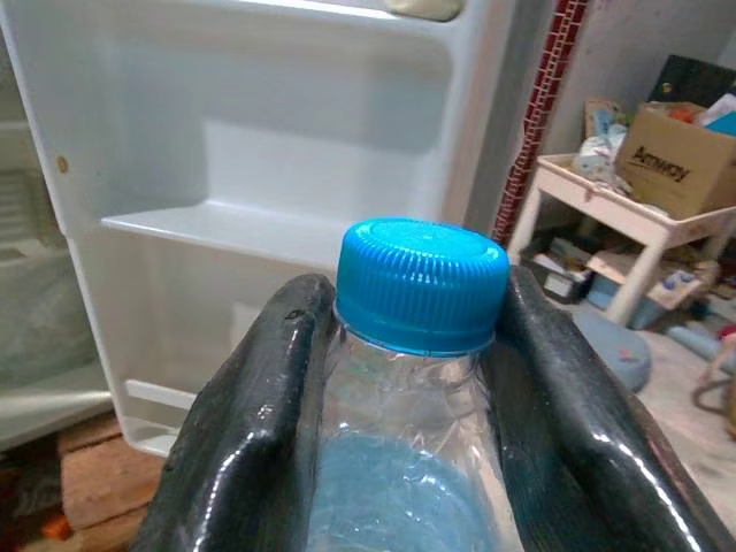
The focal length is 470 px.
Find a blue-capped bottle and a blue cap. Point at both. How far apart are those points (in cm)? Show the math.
Blue-capped bottle: pixel (426, 330), depth ≈ 7.5 cm
Blue cap: pixel (420, 284), depth ≈ 7.3 cm
Offset in the image plane ≈ 0.8 cm
Depth offset = 7.5 - 7.3 = 0.2 cm
Total distance = sqrt(offset in the image plane^2 + depth offset^2) = sqrt(0.8^2 + 0.2^2) = 0.8 cm
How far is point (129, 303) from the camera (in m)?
0.53
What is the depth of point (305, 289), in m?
0.08
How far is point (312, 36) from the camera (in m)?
0.37
